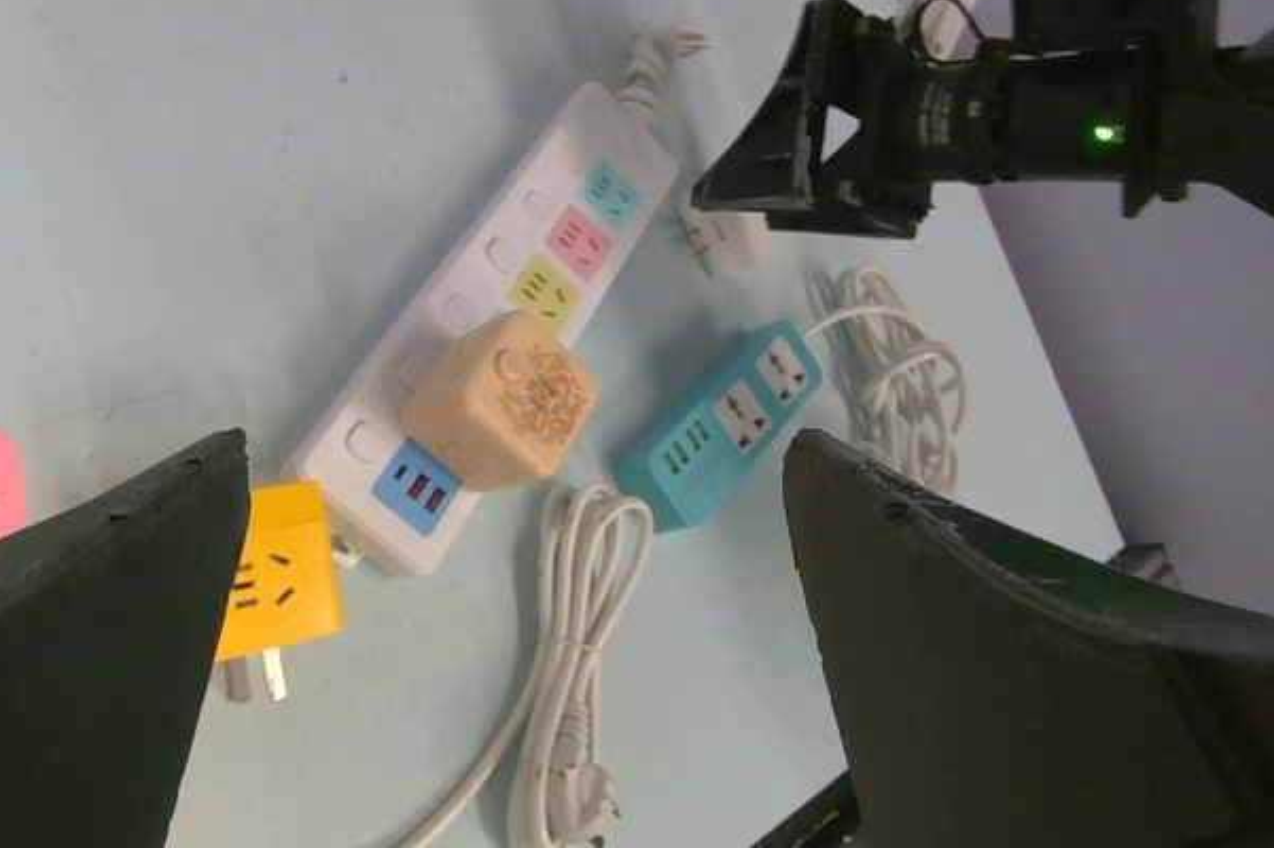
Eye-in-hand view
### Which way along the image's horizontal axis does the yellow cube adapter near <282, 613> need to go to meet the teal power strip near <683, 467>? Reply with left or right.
right

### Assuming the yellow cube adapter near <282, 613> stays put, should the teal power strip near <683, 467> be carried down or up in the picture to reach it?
down

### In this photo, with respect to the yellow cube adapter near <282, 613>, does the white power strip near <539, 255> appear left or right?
right

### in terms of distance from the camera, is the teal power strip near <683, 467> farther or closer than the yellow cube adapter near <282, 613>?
farther

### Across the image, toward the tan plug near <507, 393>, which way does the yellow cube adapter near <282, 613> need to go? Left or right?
right

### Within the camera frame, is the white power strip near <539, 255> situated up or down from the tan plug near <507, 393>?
up

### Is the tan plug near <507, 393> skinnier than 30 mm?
No.

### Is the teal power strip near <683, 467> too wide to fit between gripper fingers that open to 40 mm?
Yes.

